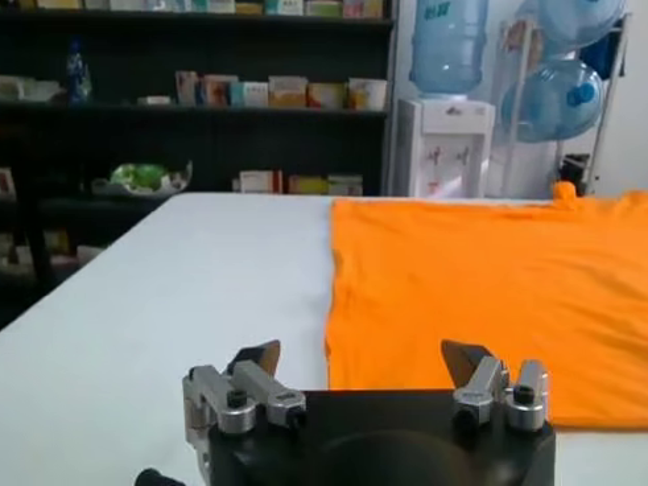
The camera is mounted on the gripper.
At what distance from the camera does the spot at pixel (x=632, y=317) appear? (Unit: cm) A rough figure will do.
About 35 centimetres
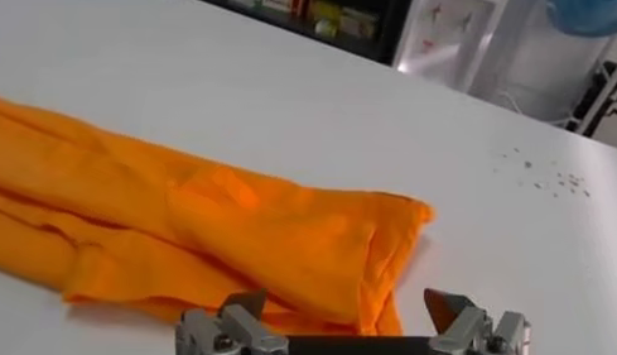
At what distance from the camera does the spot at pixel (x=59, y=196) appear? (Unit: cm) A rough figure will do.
About 30 centimetres
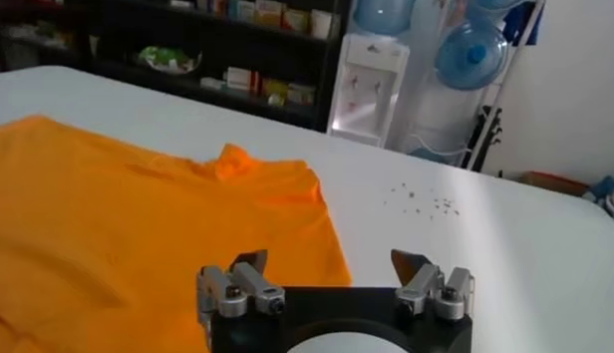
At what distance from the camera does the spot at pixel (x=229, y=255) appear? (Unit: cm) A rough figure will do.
About 36 centimetres
